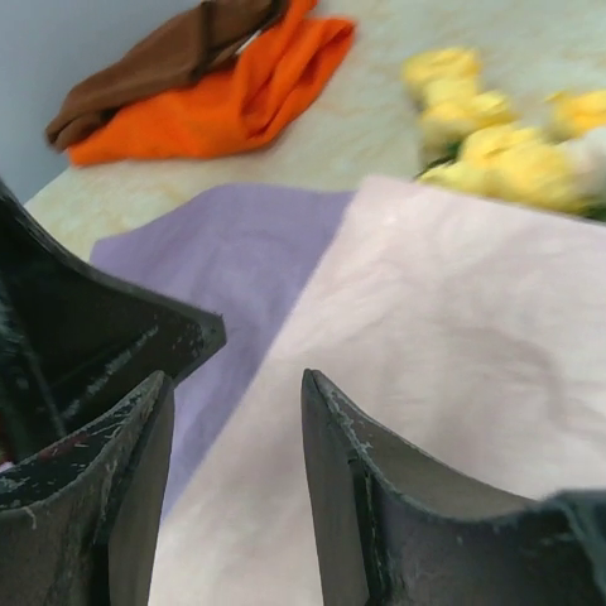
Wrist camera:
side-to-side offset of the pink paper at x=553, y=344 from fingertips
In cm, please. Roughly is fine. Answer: 12 cm to the right
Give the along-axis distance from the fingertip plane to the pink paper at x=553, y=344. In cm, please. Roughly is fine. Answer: 4 cm
